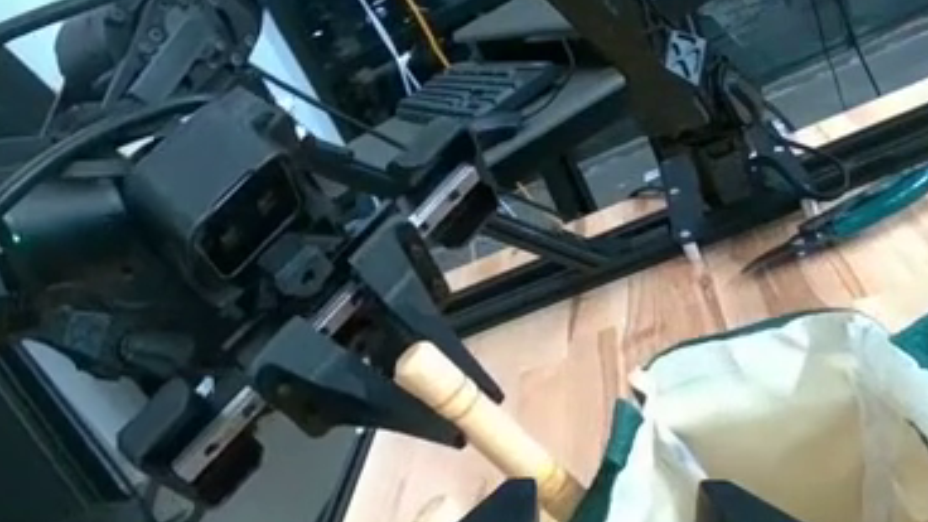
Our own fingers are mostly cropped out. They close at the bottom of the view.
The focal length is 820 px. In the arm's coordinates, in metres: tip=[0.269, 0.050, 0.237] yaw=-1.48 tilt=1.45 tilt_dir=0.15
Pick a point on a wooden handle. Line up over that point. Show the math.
Wooden handle: at (432, 379)
Where the gripper would land: below the picture
Gap right in the picture ~ -0.078 m
Gap up in the picture ~ 0.162 m
Picture right, in the arm's axes = (cos(yaw), sin(yaw)) = (cos(-1.48), sin(-1.48)) = (0.091, -0.996)
Picture up, in the arm's axes = (-sin(yaw), cos(yaw)) = (0.996, 0.091)
Move = gap right * picture right + gap up * picture up = -0.078 * (0.091, -0.996) + 0.162 * (0.996, 0.091) = (0.154, 0.092) m
New position = tip + move = (0.269, 0.050) + (0.154, 0.092) = (0.423, 0.142) m
Length of the move = sqrt(0.154**2 + 0.092**2) = 0.179 m
Lined up before the move (within 0.02 m)? 0.179 >= 0.02, so no
